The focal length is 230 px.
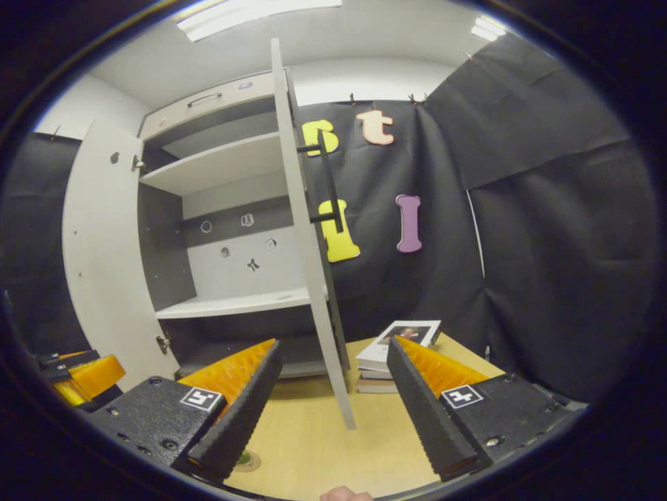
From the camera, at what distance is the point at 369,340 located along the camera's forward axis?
36.16 inches

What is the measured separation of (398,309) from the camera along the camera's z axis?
0.978 m

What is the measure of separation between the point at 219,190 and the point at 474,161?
1.105 m

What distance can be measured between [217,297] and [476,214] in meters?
1.200

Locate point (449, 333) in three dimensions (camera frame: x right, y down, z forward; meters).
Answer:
(0.615, 0.492, 0.987)

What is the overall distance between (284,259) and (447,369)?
2.199 ft

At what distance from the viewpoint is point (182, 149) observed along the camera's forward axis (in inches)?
23.19

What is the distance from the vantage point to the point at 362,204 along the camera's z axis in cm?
94.8

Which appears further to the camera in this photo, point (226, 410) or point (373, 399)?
point (373, 399)

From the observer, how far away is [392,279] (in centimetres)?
96.5

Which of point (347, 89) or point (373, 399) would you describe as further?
point (347, 89)

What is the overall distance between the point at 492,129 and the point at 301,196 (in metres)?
0.999

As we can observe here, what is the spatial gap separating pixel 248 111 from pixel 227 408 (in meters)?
0.728

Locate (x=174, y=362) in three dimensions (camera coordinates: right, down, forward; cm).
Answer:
(-46.9, 37.3, 44.9)

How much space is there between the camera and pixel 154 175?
45.2cm

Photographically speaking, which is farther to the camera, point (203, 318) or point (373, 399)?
point (203, 318)

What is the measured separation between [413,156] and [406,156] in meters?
0.034

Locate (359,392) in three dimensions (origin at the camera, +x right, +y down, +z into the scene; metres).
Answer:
(0.075, 0.445, 0.500)

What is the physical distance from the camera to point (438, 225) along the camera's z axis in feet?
3.144

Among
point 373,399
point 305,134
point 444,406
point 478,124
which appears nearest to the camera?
point 444,406

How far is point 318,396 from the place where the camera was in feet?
1.618

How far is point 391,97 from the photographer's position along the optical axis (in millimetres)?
1025

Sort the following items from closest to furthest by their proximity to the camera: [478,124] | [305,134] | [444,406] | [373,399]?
[444,406], [373,399], [478,124], [305,134]
